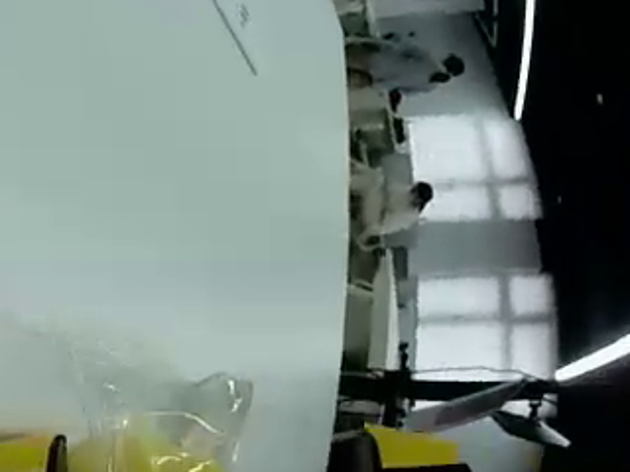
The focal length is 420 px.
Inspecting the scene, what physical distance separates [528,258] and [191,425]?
504.2 centimetres

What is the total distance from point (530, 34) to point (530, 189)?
6.124 ft

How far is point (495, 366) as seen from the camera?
13.660 ft

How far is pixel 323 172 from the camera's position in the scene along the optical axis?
22.34 inches

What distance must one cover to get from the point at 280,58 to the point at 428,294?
14.421 ft

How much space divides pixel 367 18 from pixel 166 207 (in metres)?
3.688

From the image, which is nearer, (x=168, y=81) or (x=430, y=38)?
(x=168, y=81)

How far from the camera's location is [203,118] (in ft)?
0.774

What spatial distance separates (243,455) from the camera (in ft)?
0.900

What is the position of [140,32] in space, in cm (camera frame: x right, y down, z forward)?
(-8.0, -10.2, 17.4)

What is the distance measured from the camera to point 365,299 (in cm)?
216.7

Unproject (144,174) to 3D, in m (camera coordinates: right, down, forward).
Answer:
(-0.076, -0.029, 0.177)

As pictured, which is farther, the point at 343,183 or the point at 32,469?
the point at 343,183

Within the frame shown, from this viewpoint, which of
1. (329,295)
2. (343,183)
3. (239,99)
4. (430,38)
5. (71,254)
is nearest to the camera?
(71,254)

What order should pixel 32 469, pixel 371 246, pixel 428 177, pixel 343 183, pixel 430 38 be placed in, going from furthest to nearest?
pixel 430 38
pixel 428 177
pixel 371 246
pixel 343 183
pixel 32 469

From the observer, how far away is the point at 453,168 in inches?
195.92

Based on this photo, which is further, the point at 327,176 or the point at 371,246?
the point at 371,246

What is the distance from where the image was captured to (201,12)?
0.238m

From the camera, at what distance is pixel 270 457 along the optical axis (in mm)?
332

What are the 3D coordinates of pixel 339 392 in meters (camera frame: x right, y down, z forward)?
(0.064, 0.336, 0.864)

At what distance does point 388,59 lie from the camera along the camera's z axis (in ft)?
10.629

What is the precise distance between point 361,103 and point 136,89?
4.087 meters
